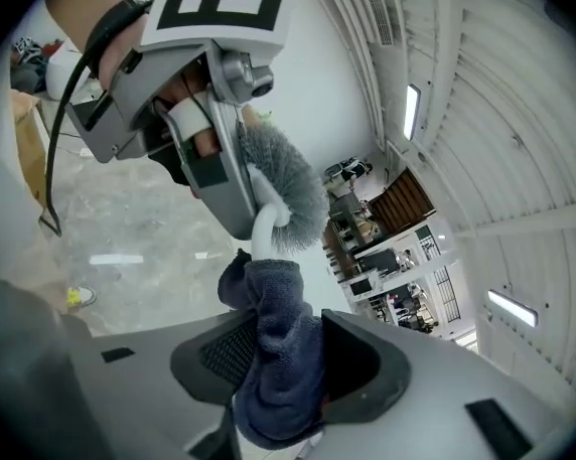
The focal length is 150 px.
The camera is separated from the spot at pixel (361, 170) by 10.8 feet.
The spot at pixel (317, 114) sits 8.5 feet from the camera.
The spot at pixel (201, 279) has a depth from the camera of 3.3 feet.
Measured from the camera, the closer of the spot at pixel (291, 106) and the spot at pixel (413, 171) is the spot at pixel (291, 106).
Measured from the camera, the spot at pixel (344, 115) is 8.9 feet away.
The spot at pixel (326, 104) lies at roughly 7.9 feet from the camera.
Taking depth into account, the spot at pixel (344, 115) and the spot at pixel (413, 171) are 6.5 feet apart.
